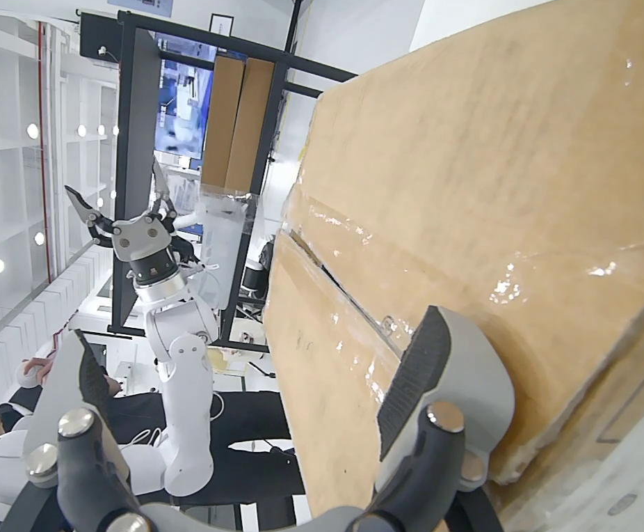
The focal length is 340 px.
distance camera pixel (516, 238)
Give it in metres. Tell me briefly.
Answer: Somewhere near 0.1 metres.
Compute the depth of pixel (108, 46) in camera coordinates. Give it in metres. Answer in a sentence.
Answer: That's 3.0 metres.
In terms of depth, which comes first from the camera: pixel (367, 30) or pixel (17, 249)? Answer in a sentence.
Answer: Pixel (367, 30) is nearer.
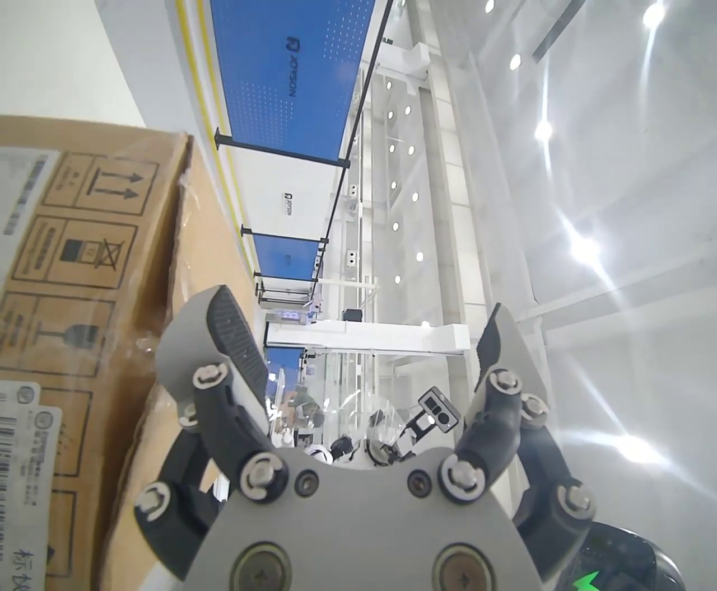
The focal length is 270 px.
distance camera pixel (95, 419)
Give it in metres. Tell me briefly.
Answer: Somewhere near 0.1 metres.
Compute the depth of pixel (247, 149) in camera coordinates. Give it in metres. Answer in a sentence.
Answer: That's 2.3 metres.
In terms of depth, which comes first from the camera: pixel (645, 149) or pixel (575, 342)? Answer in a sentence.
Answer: Pixel (645, 149) is nearer.
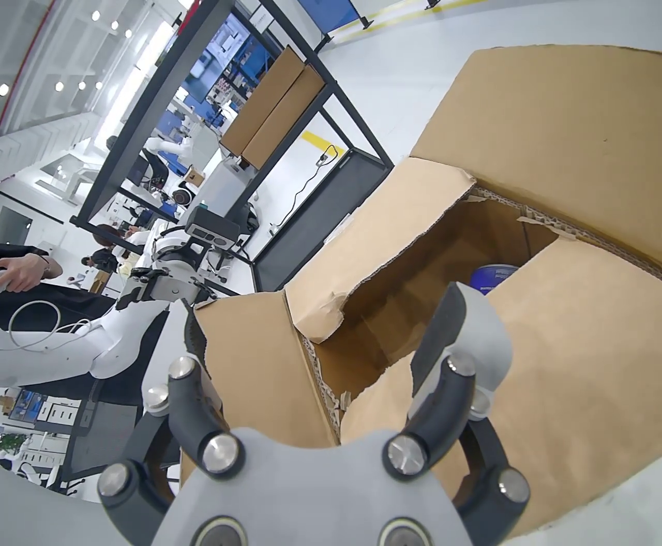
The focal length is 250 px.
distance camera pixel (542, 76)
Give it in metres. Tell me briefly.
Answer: Somewhere near 0.2 metres.
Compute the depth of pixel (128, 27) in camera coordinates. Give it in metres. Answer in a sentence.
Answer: That's 3.1 metres.
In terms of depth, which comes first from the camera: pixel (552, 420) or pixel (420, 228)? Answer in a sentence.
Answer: Pixel (552, 420) is nearer.
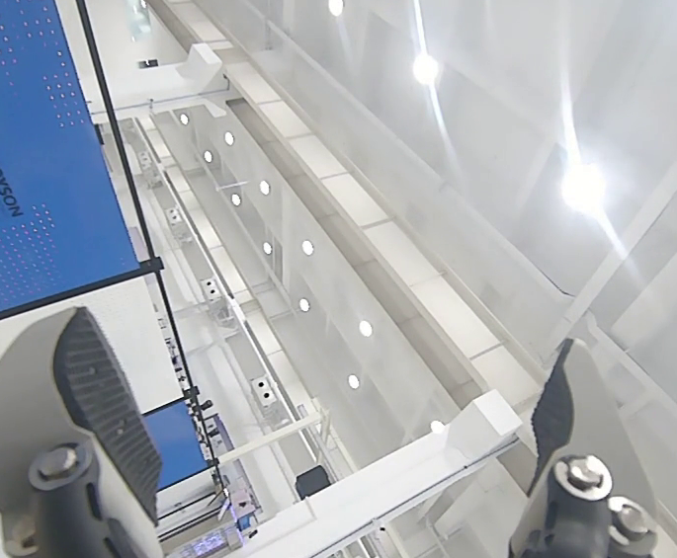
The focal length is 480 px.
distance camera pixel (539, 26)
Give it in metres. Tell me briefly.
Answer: Somewhere near 5.2 metres.
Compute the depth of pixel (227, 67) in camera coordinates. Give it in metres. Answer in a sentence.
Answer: That's 9.7 metres.
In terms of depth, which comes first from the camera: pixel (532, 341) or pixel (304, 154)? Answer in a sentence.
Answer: Pixel (532, 341) is nearer.
